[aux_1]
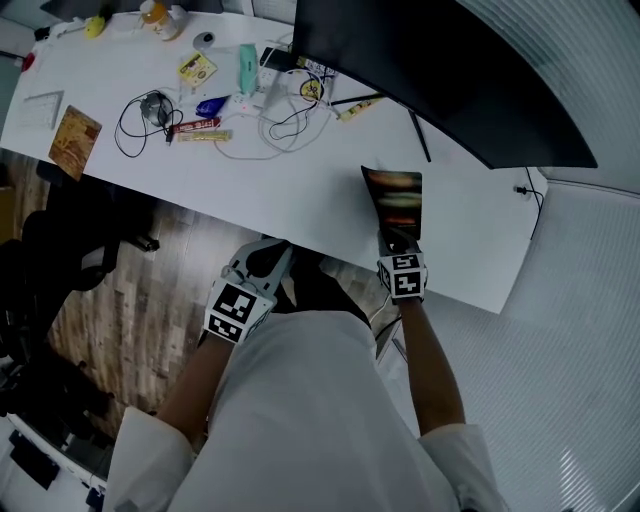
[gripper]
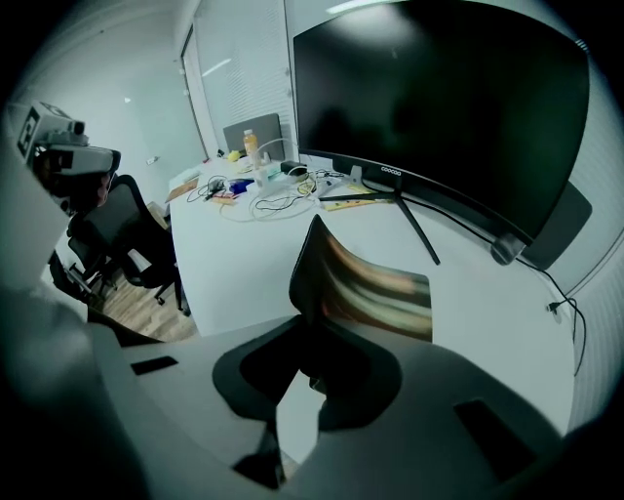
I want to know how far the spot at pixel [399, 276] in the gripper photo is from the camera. 224 millimeters
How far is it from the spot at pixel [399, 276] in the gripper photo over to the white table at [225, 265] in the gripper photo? 322 millimeters
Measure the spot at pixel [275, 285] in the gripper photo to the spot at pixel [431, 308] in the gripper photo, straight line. 250 millimeters
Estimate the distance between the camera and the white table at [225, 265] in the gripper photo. 270 millimeters
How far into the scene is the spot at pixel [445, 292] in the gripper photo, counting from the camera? 194 millimeters
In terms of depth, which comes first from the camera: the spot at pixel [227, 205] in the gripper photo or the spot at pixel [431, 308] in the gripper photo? the spot at pixel [431, 308] in the gripper photo
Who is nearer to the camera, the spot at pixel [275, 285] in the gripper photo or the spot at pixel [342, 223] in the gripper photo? the spot at pixel [275, 285] in the gripper photo
